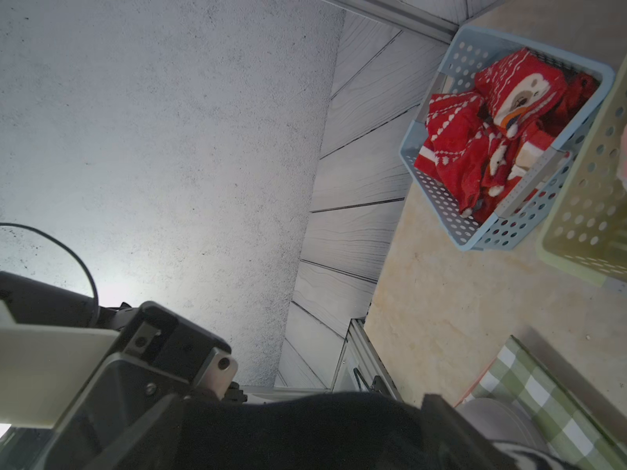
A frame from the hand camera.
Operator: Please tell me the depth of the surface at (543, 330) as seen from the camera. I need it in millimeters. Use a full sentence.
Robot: The estimated depth of the surface at (543, 330) from the camera is 330 mm.
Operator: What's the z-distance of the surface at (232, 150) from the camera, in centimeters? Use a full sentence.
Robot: Looking through the camera, the surface at (232, 150) is about 62.3 cm away.
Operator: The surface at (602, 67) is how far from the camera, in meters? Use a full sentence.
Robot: The surface at (602, 67) appears at a camera distance of 0.252 m.
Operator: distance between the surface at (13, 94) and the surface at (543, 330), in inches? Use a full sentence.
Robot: The actual distance between the surface at (13, 94) and the surface at (543, 330) is close to 38.3 in.
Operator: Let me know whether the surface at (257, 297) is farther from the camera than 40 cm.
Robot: yes
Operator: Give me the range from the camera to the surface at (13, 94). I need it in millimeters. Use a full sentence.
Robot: Seen from the camera, the surface at (13, 94) lies at a depth of 515 mm.
